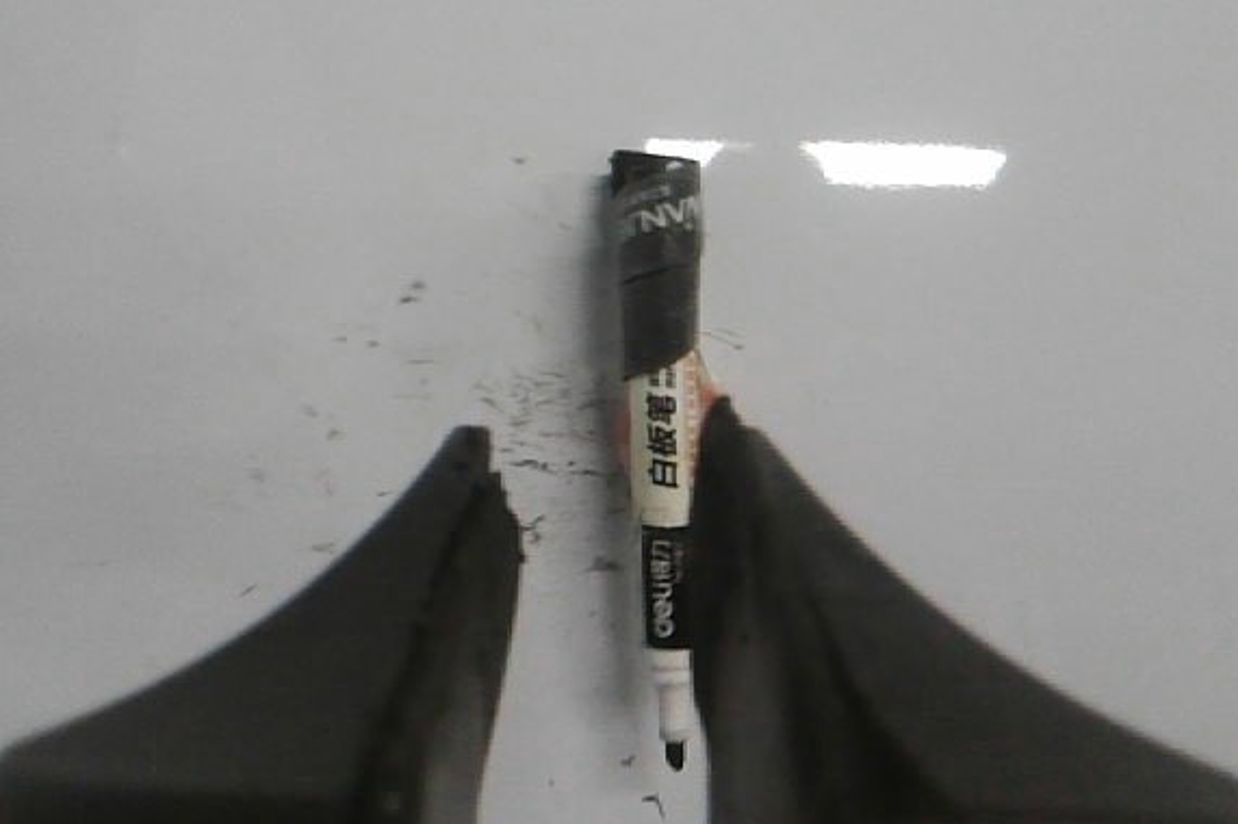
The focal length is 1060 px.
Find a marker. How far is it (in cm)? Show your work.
Pixel: (653, 187)
Endpoints: (654, 155), (681, 766)
Size in pixels = sqrt((681 - 654)^2 + (766 - 155)^2) = 612 px
Real size: about 13.7 cm
Distance from the camera = focal length * real size / size in pixels = 1060 * 13.7 / 612 = 23.7 cm
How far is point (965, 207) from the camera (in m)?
0.256
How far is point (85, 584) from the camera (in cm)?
25.5
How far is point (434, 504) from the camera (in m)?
0.097
